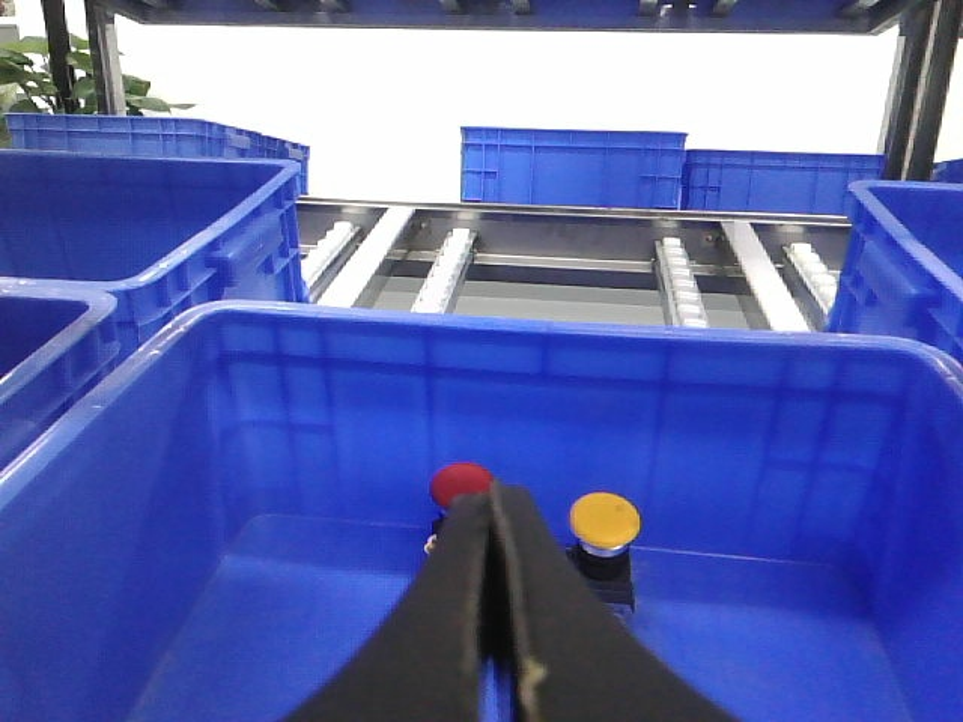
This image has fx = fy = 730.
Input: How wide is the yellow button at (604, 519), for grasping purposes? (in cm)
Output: 3.7 centimeters
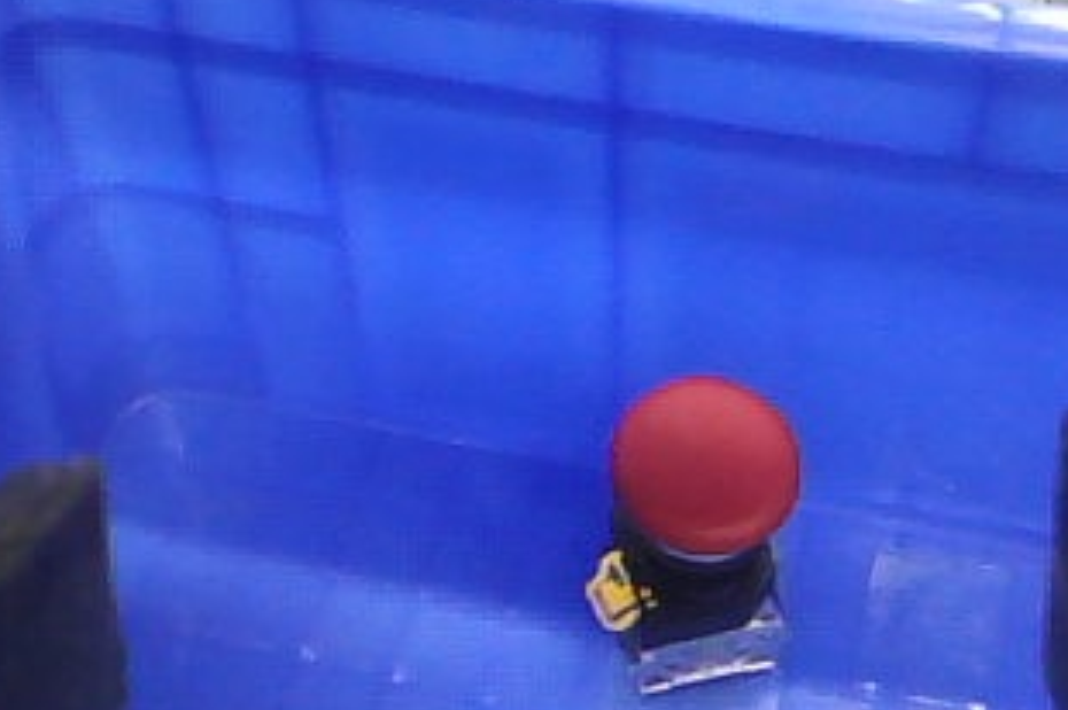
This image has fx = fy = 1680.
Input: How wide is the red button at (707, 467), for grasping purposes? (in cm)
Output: 3.6 centimeters
